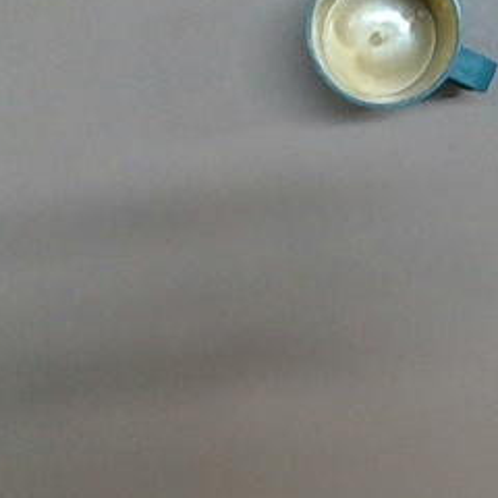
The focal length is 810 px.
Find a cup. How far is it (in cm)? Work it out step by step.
Location: (384, 9)
Edges: (308, 42), (461, 12)
Span in pixels = sqrt((461 - 308)^2 + (42 - 12)^2) = 156 px
Real span: about 9.2 cm
Depth = focal length * real span / span in pixels = 810 * 9.2 / 156 = 47.8 cm
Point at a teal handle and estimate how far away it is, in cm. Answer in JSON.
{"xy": [472, 69], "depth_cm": 48.4}
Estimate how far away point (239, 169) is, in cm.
53.6
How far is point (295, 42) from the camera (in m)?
0.513
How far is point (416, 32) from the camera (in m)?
0.505
